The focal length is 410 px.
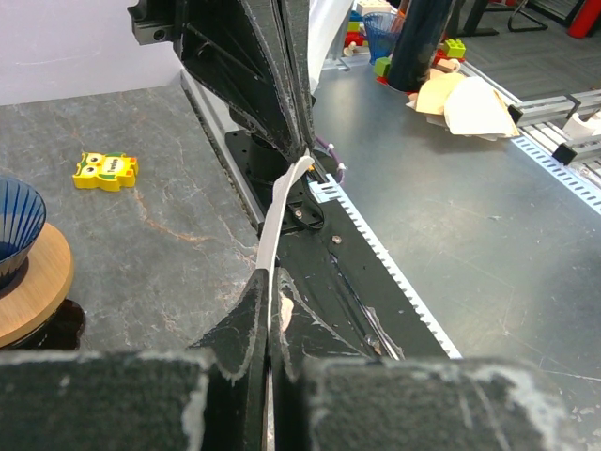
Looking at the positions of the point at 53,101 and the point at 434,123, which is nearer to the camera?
the point at 53,101

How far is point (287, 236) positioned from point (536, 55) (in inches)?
129.63

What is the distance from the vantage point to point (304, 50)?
17.8 centimetres

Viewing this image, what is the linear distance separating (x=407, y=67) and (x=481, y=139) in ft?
0.587

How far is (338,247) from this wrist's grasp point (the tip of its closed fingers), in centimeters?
33.2

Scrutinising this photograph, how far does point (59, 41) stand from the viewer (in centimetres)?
58.0

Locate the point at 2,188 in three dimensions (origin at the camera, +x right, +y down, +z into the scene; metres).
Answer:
(-0.219, -0.027, 0.284)

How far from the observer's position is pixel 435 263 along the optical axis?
19.04 inches

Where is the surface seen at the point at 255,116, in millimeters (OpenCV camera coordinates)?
(-22, -53, 196)

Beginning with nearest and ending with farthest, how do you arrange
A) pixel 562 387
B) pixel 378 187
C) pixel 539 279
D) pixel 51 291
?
1. pixel 51 291
2. pixel 562 387
3. pixel 539 279
4. pixel 378 187

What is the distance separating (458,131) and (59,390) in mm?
678

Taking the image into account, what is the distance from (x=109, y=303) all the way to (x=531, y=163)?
63.0 cm

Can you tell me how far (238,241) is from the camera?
0.466m

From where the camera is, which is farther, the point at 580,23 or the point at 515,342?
the point at 580,23

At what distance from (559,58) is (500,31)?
50.0cm

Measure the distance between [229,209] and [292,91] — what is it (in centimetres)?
33.2

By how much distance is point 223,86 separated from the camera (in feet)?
0.654

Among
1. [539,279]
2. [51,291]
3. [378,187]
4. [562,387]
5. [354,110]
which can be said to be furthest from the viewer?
[354,110]

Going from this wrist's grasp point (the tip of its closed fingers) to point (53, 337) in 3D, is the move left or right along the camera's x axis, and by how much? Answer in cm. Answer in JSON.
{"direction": "left", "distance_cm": 20.6}

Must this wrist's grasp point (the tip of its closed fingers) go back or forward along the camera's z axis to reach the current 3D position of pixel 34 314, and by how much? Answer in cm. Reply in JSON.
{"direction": "forward", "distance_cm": 12.3}

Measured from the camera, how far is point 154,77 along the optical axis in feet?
2.206

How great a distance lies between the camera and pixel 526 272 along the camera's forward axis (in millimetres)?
495

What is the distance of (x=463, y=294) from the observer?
0.460m

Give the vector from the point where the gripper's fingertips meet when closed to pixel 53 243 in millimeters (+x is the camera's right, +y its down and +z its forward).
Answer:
(-187, -4, 164)

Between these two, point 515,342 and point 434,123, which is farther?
point 434,123

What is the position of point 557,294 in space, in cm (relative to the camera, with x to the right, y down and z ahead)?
(29.2, 7.9, 47.9)

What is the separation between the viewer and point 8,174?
1.576ft
